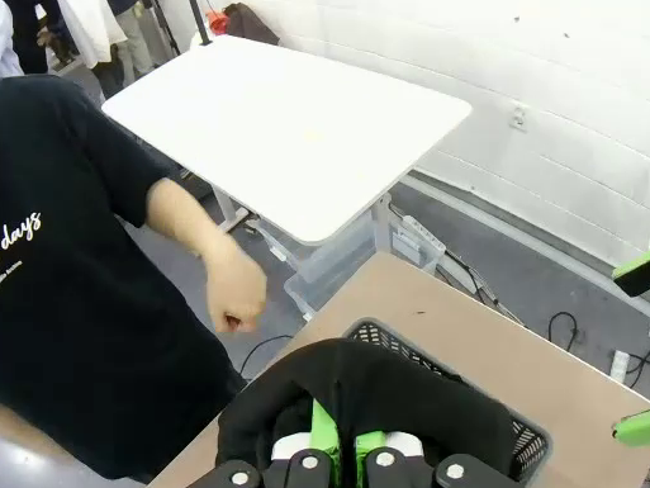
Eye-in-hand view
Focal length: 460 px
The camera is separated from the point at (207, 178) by 1.097 m.
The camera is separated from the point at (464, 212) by 2.036 m.
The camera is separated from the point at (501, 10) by 1.295 m.
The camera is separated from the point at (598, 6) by 1.034 m.
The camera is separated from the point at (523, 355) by 0.652 m.
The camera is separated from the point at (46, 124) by 0.500 m.
